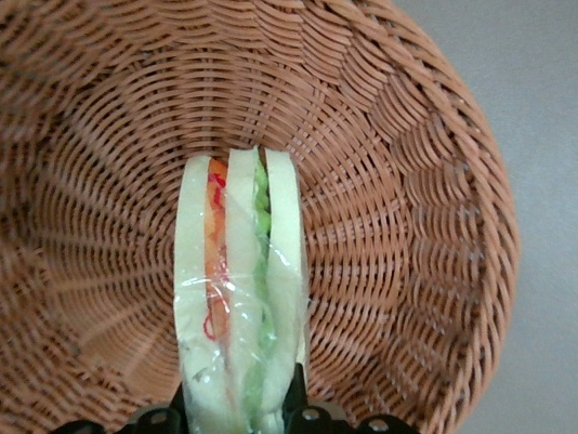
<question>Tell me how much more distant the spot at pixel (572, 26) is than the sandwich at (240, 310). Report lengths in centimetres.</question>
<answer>6.6</answer>
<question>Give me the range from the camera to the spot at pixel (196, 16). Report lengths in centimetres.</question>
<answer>19.1</answer>
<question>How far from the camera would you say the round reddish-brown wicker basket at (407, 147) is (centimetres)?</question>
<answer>19.8</answer>
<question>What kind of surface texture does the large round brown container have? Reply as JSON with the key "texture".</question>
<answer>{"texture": "woven"}</answer>
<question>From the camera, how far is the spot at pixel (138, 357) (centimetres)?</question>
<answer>25.4</answer>
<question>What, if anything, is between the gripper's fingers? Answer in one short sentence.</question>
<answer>The lower end of a wrapped sandwich is between the gripper's fingers.</answer>
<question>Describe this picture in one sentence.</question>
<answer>A black gripper is at a white-bread sandwich in clear wrap, with a round brown wicker basket behind it on a plain grey surface.</answer>
